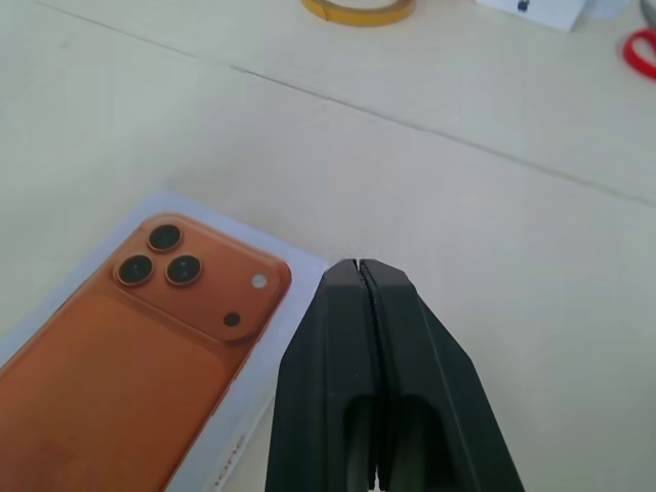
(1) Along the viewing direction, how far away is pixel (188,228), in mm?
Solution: 204
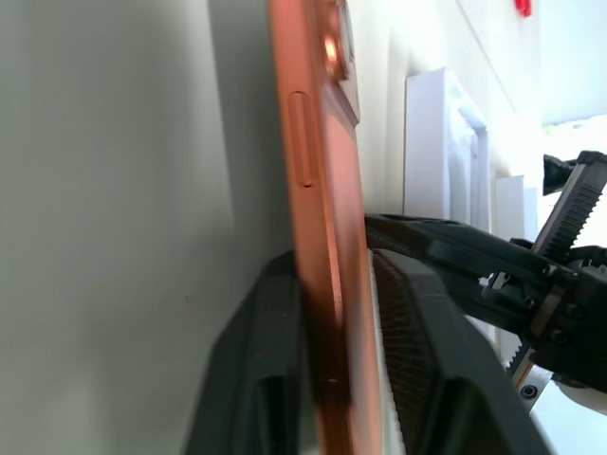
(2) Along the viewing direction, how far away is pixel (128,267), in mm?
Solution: 81
